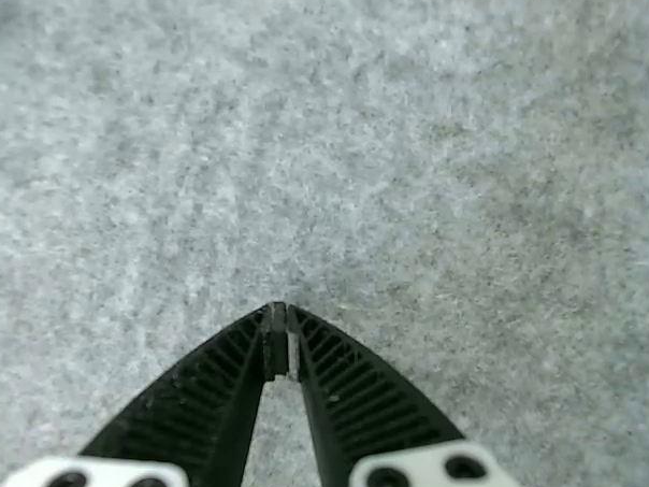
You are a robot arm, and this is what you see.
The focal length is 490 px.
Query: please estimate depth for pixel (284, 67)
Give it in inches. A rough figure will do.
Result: 5
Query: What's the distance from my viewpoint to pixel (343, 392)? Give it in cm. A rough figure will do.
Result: 9
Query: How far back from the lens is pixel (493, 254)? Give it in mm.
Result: 132
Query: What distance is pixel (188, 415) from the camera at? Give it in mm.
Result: 86
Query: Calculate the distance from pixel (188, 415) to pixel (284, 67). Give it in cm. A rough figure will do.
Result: 9
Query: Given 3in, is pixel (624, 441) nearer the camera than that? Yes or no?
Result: no
